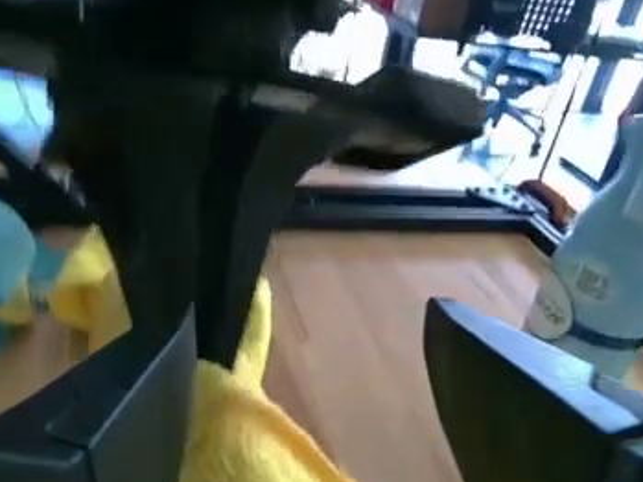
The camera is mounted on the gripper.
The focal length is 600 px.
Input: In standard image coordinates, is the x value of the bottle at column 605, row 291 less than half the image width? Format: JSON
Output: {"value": "no"}
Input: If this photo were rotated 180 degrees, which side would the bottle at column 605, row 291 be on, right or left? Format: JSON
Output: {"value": "left"}
